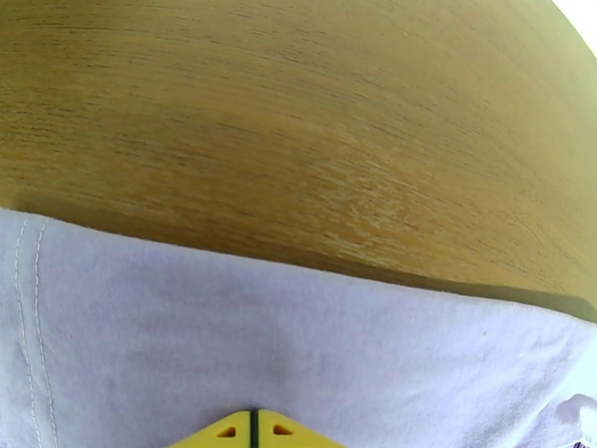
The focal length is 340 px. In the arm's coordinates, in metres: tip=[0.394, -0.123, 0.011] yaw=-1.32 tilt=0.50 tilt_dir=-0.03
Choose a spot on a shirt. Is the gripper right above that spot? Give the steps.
Shirt: at (234, 345)
Spot straight below the gripper: (269, 418)
Gap right in the picture ≈ -0.010 m
Gap up in the picture ≈ 0.023 m
Picture right, in the arm's axes = (cos(yaw), sin(yaw)) = (cos(-1.32), sin(-1.32)) = (0.248, -0.969)
Picture up, in the arm's axes = (-sin(yaw), cos(yaw)) = (0.969, 0.248)
Move = gap right × picture right + gap up × picture up = -0.010 × (0.248, -0.969) + 0.023 × (0.969, 0.248) = (0.020, 0.015) m
Target = tip + move = (0.394, -0.123) + (0.020, 0.015) = (0.414, -0.108) m
Length of the move = √(0.020² + 0.015²) = 0.025 m
Lined up (within 0.02 m)? 0.025 ≥ 0.02, so no
